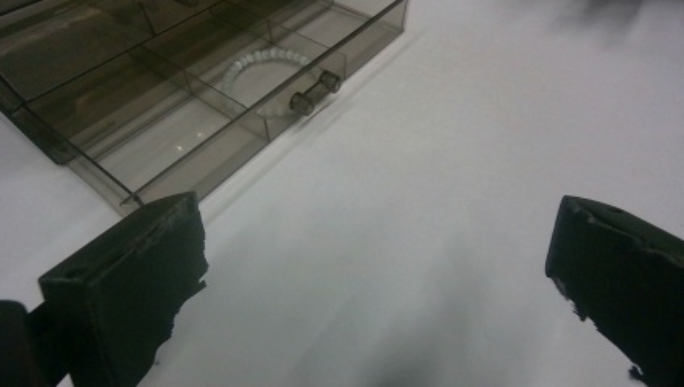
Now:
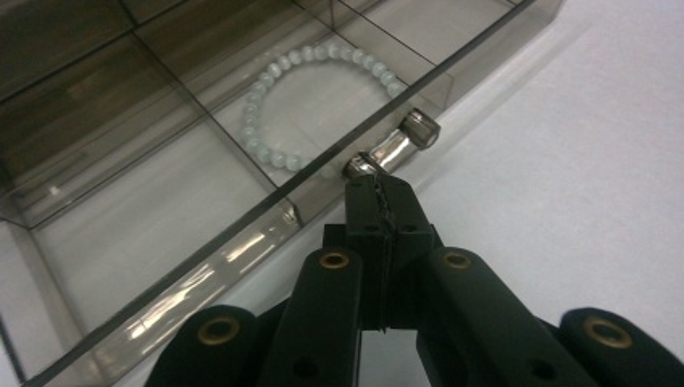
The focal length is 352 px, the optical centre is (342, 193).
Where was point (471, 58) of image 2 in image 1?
[353, 45]
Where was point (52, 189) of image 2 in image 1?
[95, 142]
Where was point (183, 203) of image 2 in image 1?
[189, 141]
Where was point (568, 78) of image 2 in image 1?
[414, 58]
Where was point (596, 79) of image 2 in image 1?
[428, 58]
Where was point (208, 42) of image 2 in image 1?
[189, 54]
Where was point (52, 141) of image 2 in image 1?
[86, 118]
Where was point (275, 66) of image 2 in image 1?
[238, 62]
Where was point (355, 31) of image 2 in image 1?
[287, 42]
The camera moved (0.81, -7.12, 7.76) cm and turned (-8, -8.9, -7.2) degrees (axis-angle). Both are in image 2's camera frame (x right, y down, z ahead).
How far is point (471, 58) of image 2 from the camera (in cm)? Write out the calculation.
Match in image 1: (353, 45)
Lens distortion: small
Corrected for the turn = (353, 45) rotated by (8, 8.9, 7.2) degrees = (435, -15)
Parallax in y = -15 - 58 = -73 px
Pixels from centre = -15 - 193 = -208 px
Depth = (focal length * move down - pixels from centre * move ahead) / parallax = (352 * (-7.12) - (-208) * 7.76) / (-73) = (-2506.24 - (-1614.08)) / (-73) = -892.16 / (-73) = 12.2 cm
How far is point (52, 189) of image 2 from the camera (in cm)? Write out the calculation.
Match in image 1: (95, 142)
Lens distortion: small
Corrected for the turn = (95, 142) rotated by (8, 8.9, 7.2) degrees = (173, 71)
Parallax in x = 173 - 52 = 121 px
Pixels from centre = 173 - 342 = -169 px
Depth = (focal length * move right - pixels from centre * move ahead) / parallax = (352 * 0.81 - (-169) * 7.76) / 121 = (285.12 - (-1311.44)) / 121 = 1596.56 / 121 = 13.2 cm
